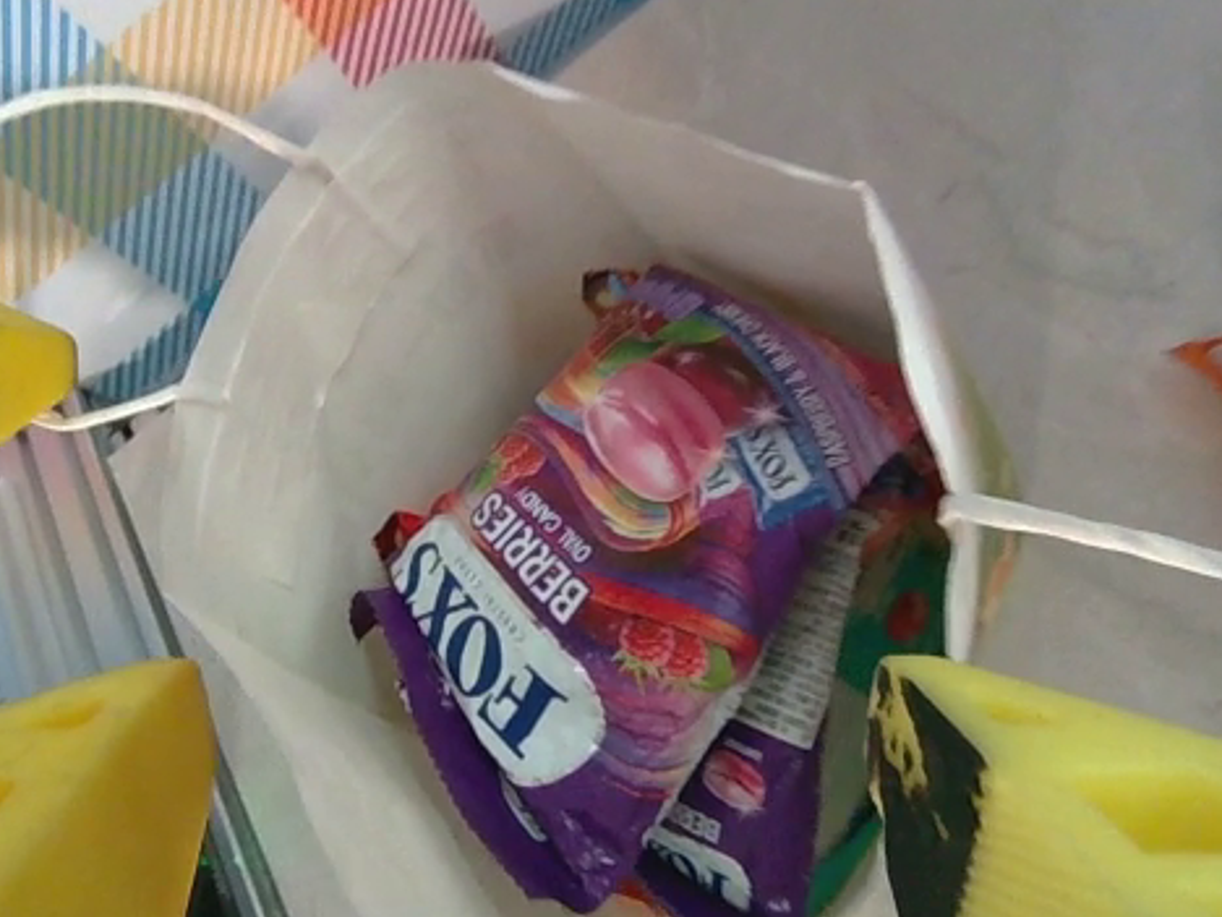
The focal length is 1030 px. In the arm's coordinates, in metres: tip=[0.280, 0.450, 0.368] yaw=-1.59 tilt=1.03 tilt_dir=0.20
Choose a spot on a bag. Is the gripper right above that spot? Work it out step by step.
Bag: at (351, 293)
Where the gripper would land: (796, 842)
Error right in the picture ≈ -0.108 m
Error up in the picture ≈ 0.152 m
Picture right, in the arm's axes = (cos(yaw), sin(yaw)) = (cos(-1.59), sin(-1.59)) = (-0.019, -1.000)
Picture up, in the arm's axes = (-sin(yaw), cos(yaw)) = (1.000, -0.019)
Move = error right × picture right + error up × picture up = -0.108 × (-0.019, -1.000) + 0.152 × (1.000, -0.019) = (0.154, 0.105) m
Target = tip + move = (0.280, 0.450) + (0.154, 0.105) = (0.434, 0.555) m
Distance to move = √(0.154² + 0.105²) = 0.186 m
Lined up (within 0.02 m)? 0.186 ≥ 0.02, so no
